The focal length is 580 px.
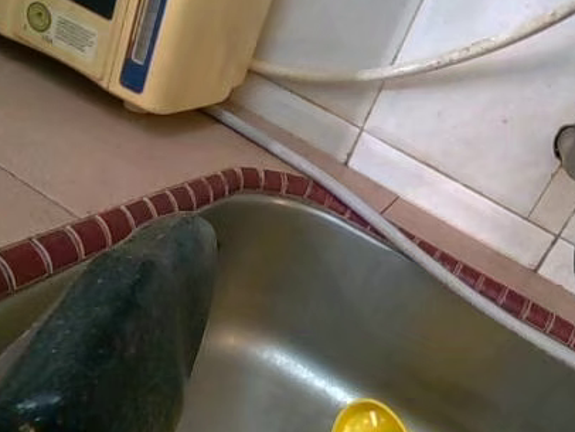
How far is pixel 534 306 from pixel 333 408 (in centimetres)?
17.6

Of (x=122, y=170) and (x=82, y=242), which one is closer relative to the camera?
(x=82, y=242)

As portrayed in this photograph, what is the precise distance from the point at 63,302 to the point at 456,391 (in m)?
0.405

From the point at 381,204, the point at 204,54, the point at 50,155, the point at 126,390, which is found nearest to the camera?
the point at 126,390

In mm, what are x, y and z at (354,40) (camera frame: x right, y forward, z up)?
(58, 479, 153)

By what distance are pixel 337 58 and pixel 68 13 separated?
0.711ft

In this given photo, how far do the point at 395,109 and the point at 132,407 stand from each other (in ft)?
1.452

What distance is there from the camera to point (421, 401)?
0.435m

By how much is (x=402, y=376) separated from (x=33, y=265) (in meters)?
0.289

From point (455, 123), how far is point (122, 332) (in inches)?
17.25

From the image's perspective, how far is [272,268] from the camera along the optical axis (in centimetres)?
44.0

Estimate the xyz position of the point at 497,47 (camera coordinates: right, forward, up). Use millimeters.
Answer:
(159, 407, 128)

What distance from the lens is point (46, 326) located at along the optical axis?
65 mm

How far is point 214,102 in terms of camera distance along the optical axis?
44.9 centimetres

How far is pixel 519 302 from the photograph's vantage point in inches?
15.98

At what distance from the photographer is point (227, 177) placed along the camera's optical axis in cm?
39.8

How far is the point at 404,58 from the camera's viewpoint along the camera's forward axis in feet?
1.532

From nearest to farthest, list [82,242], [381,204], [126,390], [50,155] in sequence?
[126,390] < [82,242] < [50,155] < [381,204]

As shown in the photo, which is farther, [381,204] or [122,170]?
[381,204]

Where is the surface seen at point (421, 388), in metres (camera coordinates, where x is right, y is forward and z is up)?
(0.105, 0.432, -0.135)

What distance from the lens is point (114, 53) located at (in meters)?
0.376

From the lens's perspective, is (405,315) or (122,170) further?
(405,315)

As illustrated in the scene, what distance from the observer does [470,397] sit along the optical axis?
0.417 meters
